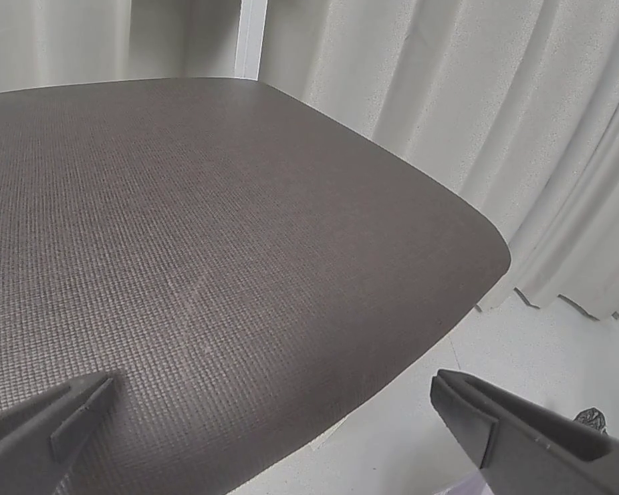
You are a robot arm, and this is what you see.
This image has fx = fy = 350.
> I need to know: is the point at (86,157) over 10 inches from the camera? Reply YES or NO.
NO
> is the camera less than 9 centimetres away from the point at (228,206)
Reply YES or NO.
NO
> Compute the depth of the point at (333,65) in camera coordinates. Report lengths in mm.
It's about 543 millimetres away.
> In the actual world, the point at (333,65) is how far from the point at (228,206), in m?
That's roughly 0.478 metres.
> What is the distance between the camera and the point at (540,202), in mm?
Close to 633 millimetres.
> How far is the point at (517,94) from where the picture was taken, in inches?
Maybe 21.8 inches.
